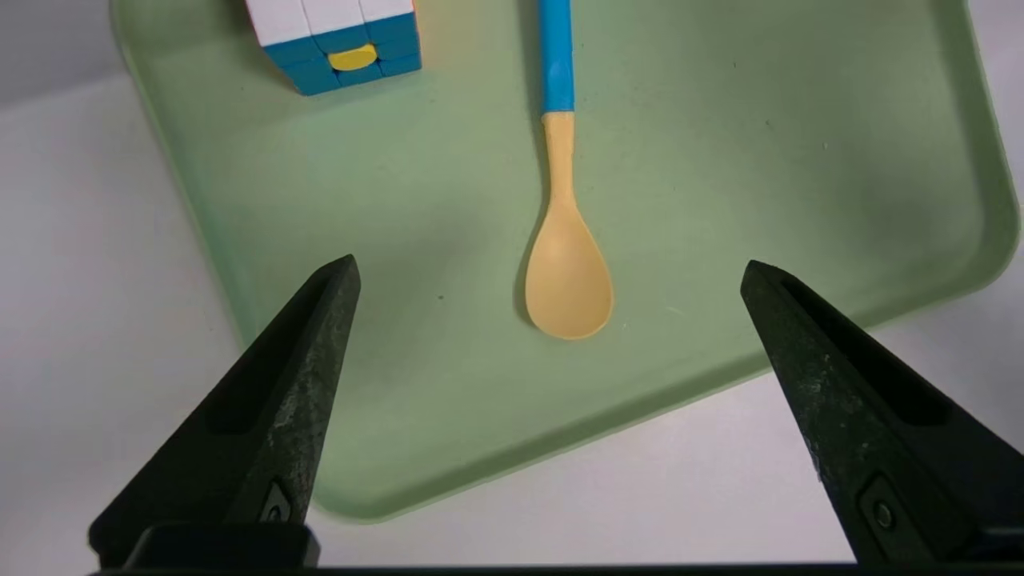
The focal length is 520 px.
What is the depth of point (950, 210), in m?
0.267
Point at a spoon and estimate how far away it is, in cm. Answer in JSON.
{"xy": [570, 298], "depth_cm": 23.9}
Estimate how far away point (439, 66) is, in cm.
23.7
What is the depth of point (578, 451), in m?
0.251
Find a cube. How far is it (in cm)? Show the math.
Location: (339, 42)
Edges: (263, 48), (419, 48)
Size in the image = 419 - 263 = 156 px
Actual size ≈ 6.0 cm
Depth = focal length · actual size / size in the image = 520 · 6.0 / 156 = 20.0 cm
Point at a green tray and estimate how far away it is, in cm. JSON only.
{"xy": [787, 137], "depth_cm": 25.6}
